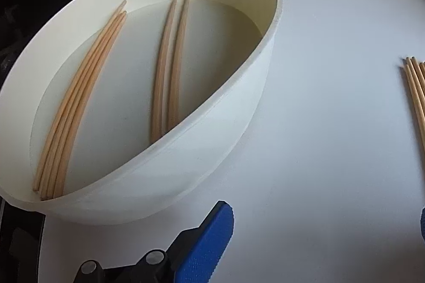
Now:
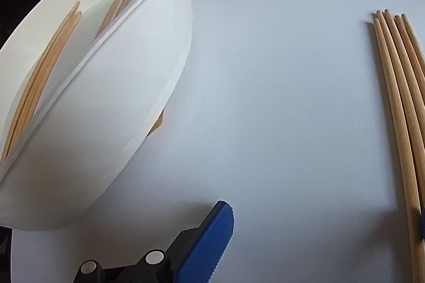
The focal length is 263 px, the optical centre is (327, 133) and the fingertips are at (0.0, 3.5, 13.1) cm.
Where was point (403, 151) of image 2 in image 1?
out of view
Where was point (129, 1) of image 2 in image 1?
[187, 15]
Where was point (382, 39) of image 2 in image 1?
[412, 81]
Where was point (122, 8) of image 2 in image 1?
[182, 20]
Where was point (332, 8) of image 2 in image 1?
[371, 51]
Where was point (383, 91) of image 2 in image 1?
[416, 127]
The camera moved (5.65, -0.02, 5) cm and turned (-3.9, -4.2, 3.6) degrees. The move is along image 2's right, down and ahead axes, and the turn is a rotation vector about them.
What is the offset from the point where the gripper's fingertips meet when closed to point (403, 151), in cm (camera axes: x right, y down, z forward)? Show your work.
Same point in image 1: out of view, so can't triangulate
Depth ~ 13.9 cm
Right of the camera = (x - centre x) * depth / focal length = (403 - 327) * 13.9 / 263 = 4.0 cm
Down from the camera = (y - centre y) * depth / focal length = (151 - 133) * 13.9 / 263 = 1.0 cm
Offset = (right, down, depth) - fingertips = (4.0, 1.0, 13.9) - (0.0, 3.5, 13.1) = (4.0, -2.5, 0.8) cm
Between the fingers? no
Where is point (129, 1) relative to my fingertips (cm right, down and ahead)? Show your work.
Same point in image 1: (187, 15)
Lens distortion: too large to triangulate
Depth ~ 18.3 cm
Right of the camera ~ -19.9 cm
Down from the camera ~ -13.3 cm
Offset = (right, down, depth) - fingertips = (-19.9, -13.3, 18.3) - (0.0, 3.5, 13.1) = (-19.9, -16.8, 5.2) cm
Between the fingers? no
